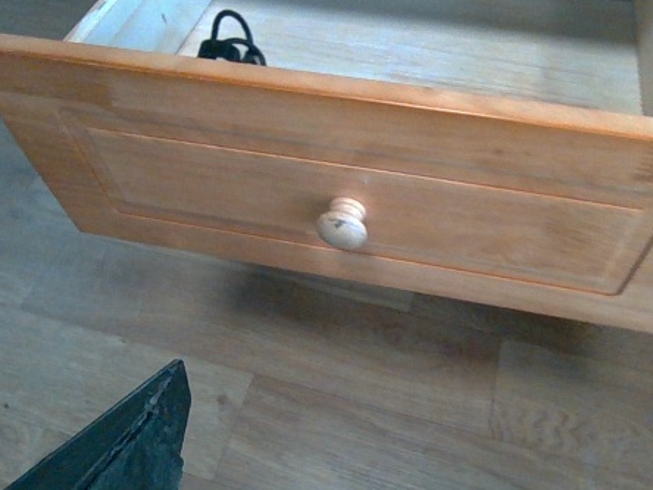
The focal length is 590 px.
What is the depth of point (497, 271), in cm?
31.6
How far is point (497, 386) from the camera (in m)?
0.59
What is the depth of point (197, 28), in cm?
44.7
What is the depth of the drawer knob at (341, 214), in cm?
29.5
